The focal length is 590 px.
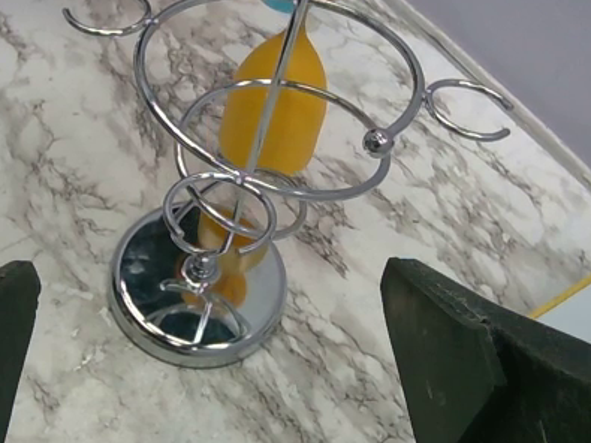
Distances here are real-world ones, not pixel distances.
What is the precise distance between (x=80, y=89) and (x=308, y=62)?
283mm

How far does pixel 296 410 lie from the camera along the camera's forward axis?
452 millimetres

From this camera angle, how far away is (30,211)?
486mm

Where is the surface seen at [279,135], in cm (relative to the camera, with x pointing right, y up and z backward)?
(-1.3, 6.5, -44.2)

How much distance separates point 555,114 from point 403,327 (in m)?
0.673

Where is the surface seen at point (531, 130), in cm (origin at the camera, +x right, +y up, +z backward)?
(28.0, 10.8, -72.6)

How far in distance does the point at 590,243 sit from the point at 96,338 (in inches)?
19.60

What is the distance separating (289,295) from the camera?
0.507m

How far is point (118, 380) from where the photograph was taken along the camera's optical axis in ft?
1.405

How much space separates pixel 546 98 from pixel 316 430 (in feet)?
1.652

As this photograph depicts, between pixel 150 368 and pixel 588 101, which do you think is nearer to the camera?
pixel 150 368

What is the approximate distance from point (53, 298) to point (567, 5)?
613mm

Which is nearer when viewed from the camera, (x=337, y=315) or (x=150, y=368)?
(x=150, y=368)

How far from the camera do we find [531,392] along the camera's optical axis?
0.083 metres

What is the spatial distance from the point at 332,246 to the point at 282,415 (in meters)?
0.165

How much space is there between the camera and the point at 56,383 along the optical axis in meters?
0.415

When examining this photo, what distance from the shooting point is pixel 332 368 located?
18.87 inches

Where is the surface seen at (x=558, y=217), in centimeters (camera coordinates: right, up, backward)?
(27.5, 0.5, -64.6)

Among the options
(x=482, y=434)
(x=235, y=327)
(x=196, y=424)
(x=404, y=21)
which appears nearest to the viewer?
(x=482, y=434)

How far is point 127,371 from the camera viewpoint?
43.3 centimetres

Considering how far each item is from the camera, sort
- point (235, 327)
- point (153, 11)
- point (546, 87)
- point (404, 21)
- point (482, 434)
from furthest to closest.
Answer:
point (404, 21), point (546, 87), point (153, 11), point (235, 327), point (482, 434)

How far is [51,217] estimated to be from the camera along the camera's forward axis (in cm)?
48.8

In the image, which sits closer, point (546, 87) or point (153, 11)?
point (153, 11)
